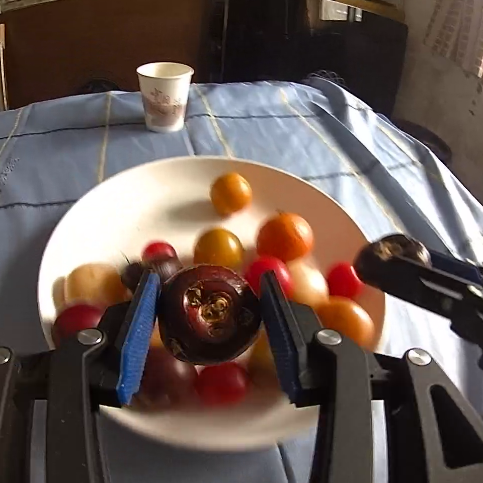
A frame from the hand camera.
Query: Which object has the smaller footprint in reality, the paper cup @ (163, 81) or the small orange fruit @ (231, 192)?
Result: the small orange fruit
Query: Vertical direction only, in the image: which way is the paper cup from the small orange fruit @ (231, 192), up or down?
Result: up
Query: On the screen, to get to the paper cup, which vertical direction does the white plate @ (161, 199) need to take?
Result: up
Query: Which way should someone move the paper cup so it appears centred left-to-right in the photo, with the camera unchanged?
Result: right
